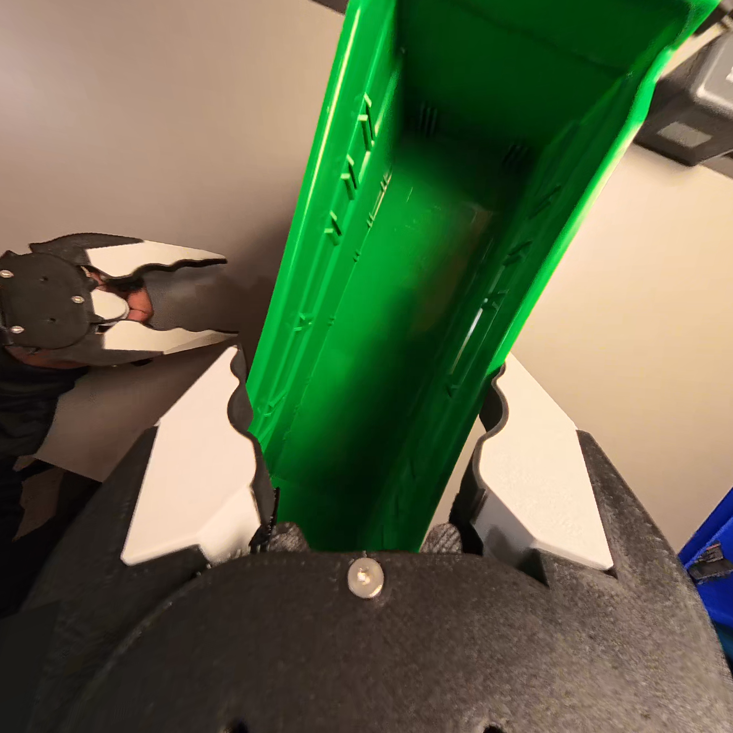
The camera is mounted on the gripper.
What's the depth of the spot at pixel (301, 343) in this frame?
(A) 13.5 inches
(B) 6.9 inches
(B) 6.9 inches
At what distance from the camera does the spot at pixel (696, 543) appear?
(A) 14.5 inches
(B) 6.9 inches
(C) 21.1 inches
(D) 10.0 inches
(A) 14.5 inches
Between the spot at pixel (435, 303) and the spot at pixel (611, 421), which is further from where the shot was taken?
(A) the spot at pixel (611, 421)
(B) the spot at pixel (435, 303)
(A) the spot at pixel (611, 421)
From the camera, how far is the spot at pixel (649, 254)?
(A) 5.5 inches
(B) 11.9 inches
(B) 11.9 inches
Could you estimate how far the spot at pixel (372, 449) is from the camera?
(A) 3.8 inches
(B) 6.0 inches
(C) 9.3 inches
(C) 9.3 inches
I need to know: is the spot at pixel (390, 311) over 10 inches from the camera?
(A) No
(B) Yes
(A) No
